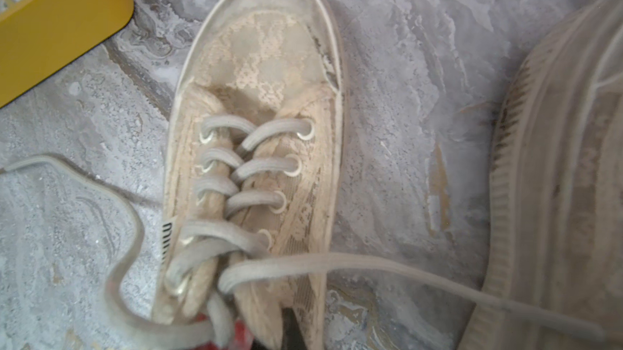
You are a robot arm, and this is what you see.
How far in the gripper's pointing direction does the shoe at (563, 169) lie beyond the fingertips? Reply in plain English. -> The approach depth from the fingertips to the shoe at (563, 169) is about 0.029m.
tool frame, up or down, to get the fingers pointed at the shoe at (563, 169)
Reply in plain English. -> For pointing at the shoe at (563, 169), the required vertical shift in the tool frame is up.
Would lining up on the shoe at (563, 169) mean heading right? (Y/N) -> Y
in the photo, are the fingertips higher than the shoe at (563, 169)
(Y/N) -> N.
